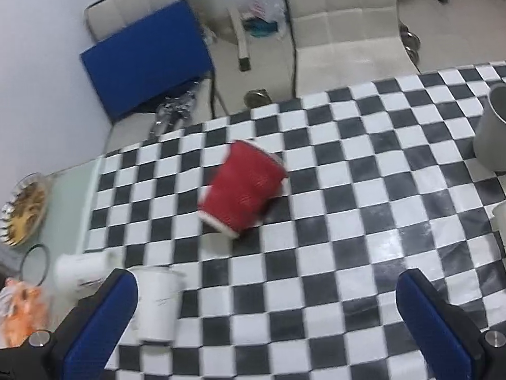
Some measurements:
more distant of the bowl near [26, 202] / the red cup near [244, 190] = bowl
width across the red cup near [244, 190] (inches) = 3
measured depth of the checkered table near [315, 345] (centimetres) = 34
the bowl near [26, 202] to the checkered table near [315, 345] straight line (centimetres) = 68
